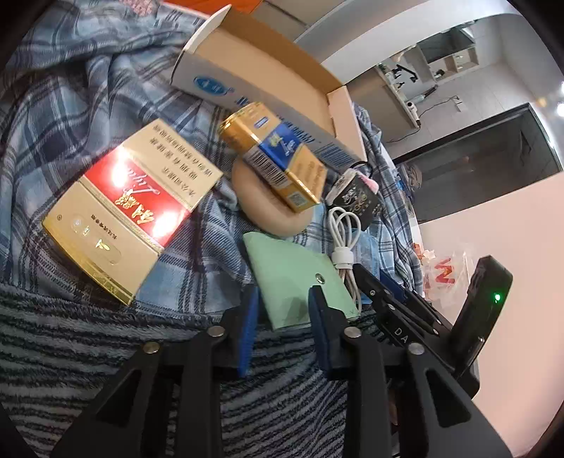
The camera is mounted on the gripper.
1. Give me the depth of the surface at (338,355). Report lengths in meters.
0.064 meters
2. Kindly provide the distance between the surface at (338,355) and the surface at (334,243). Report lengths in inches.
5.9 inches
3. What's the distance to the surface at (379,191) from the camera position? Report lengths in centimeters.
33.4 centimeters
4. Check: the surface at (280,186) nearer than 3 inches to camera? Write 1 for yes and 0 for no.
0
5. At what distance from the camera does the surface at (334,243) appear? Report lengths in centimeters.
20.8 centimeters
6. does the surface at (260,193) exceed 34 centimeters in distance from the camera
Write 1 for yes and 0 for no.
0
